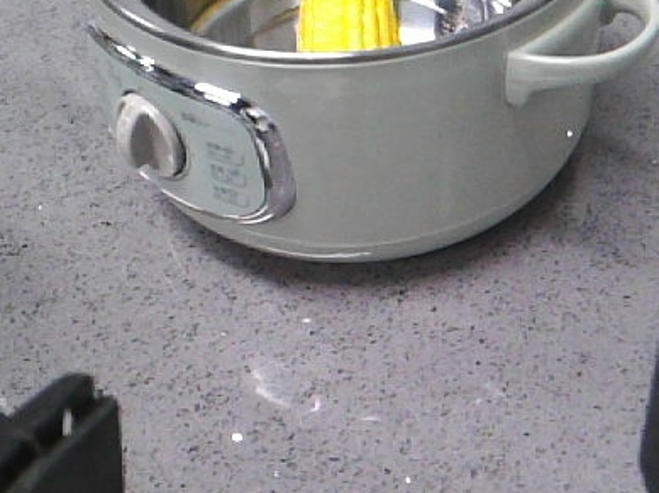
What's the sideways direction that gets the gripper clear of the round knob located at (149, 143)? right
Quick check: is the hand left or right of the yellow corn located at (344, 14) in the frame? right
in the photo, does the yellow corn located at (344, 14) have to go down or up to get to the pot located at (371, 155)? down
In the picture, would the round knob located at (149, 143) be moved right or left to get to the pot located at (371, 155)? right
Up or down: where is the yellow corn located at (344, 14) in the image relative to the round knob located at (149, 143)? up
